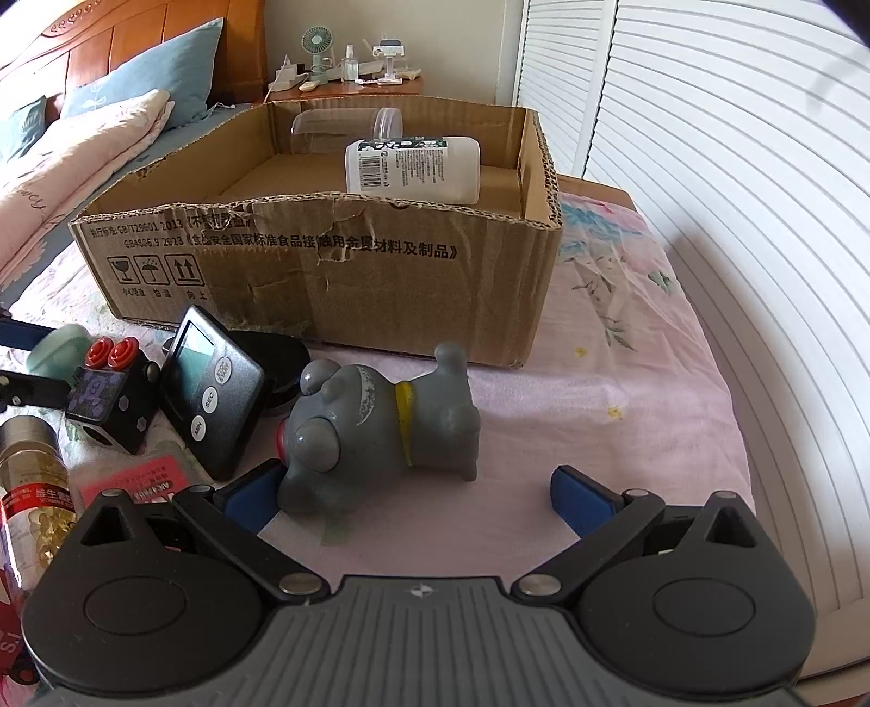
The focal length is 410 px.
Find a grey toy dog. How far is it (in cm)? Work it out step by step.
Position in the image: (354, 430)
Edge pixels: (366, 366), (382, 488)
Size in the image = sqrt((382 - 366)^2 + (488 - 366)^2) = 123 px
Actual size: about 4.0 cm
Depth = focal length * actual size / size in the image = 410 * 4.0 / 123 = 13.3 cm
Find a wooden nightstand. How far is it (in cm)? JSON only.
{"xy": [330, 89], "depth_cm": 91.8}
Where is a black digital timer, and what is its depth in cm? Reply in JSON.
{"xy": [216, 391], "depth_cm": 14.6}
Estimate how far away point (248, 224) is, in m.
0.142
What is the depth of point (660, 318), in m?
0.208
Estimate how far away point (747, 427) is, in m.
0.285
